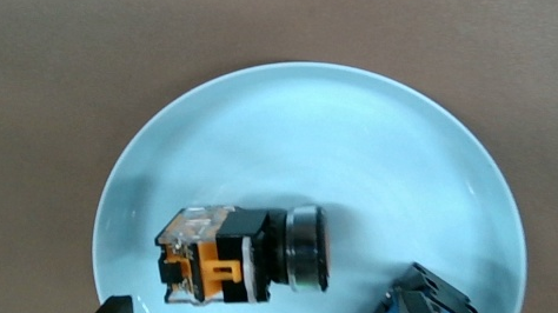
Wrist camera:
Do you see a light blue plate anywhere? Reply YES or NO.
YES.
am I lined up on the orange switch seen at <239, 255> to within 4.1 centimeters
Reply YES or NO.
YES.
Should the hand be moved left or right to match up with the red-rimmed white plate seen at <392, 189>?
This photo doesn't show any red-rimmed white plate.
